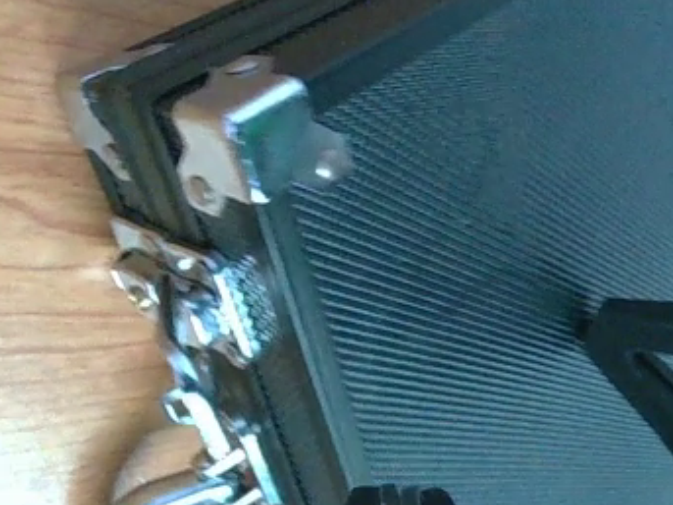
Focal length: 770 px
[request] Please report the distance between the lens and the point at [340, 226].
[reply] ~14.5 centimeters
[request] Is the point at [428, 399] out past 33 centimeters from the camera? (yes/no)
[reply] no
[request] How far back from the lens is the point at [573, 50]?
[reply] ~18.7 centimeters
